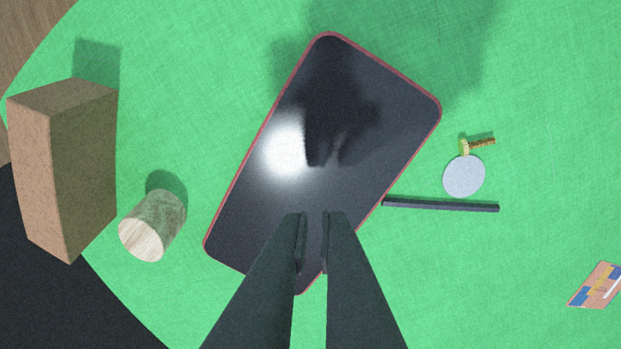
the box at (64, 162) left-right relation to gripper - Left.
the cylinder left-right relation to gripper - Left.
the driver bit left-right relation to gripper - Right.
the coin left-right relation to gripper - Right.
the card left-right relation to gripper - Right.
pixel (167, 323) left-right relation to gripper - Left.
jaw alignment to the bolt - Right by 3 inches, up by 1 inch.
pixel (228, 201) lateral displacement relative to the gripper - Left by 2 inches.
